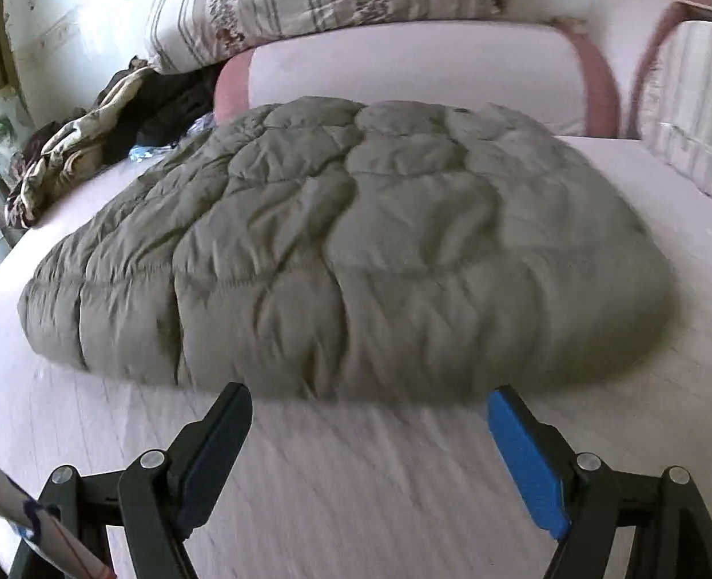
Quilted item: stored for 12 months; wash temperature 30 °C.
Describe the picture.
A puffy olive-grey quilted item lies on a pale bed or couch cover, with cushions and a pile of cloth behind it and two black gripper fingers in front.
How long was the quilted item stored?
12 months
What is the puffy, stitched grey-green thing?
It is a quilted, padded fabric item, like a folded coat or quilt.
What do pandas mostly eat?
Bamboo
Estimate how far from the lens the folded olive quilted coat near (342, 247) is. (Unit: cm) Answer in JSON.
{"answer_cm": 18.7}
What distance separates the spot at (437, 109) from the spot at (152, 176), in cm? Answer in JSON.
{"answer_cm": 31.9}
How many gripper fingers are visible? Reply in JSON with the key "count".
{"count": 2}
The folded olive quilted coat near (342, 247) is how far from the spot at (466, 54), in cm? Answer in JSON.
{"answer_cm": 54.4}
